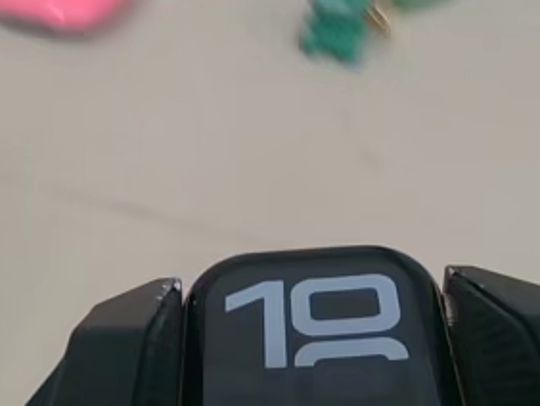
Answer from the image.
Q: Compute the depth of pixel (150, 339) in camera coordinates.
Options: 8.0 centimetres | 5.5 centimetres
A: 8.0 centimetres
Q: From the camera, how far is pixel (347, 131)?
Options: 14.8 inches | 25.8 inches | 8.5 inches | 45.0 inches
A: 14.8 inches
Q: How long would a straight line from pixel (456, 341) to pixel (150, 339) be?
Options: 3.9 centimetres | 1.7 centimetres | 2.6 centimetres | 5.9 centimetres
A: 3.9 centimetres
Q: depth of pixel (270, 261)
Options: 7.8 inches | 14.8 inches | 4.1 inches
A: 4.1 inches
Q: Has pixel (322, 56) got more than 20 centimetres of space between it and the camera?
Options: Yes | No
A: Yes
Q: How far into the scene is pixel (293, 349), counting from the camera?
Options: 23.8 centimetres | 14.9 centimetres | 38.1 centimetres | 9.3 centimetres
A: 9.3 centimetres
